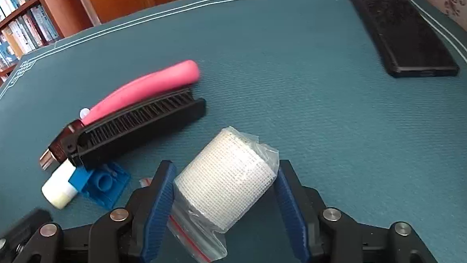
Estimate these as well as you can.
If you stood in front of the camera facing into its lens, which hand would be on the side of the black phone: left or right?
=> left
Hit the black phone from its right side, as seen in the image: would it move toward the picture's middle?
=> yes
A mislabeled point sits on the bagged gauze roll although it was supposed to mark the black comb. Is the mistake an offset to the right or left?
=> right
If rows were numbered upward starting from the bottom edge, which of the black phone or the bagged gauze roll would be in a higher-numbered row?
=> the black phone
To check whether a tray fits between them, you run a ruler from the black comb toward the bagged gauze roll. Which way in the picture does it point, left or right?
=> right
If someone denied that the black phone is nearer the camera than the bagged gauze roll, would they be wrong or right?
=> right
